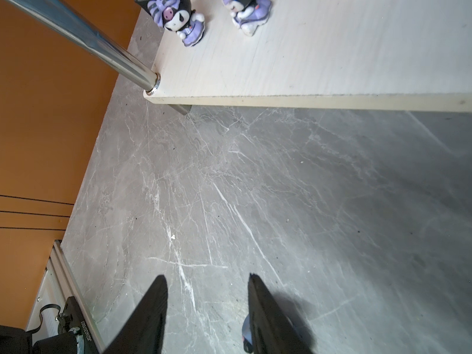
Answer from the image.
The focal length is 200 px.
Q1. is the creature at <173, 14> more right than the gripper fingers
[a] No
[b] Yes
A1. [a]

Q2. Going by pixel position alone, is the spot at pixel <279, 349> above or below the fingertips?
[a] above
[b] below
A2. [b]

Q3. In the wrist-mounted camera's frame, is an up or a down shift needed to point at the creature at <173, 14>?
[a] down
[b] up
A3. [b]

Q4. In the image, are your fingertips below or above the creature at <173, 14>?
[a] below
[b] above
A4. [a]

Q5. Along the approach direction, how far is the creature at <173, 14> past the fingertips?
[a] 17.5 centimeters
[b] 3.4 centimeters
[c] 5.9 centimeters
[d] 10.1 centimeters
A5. [a]

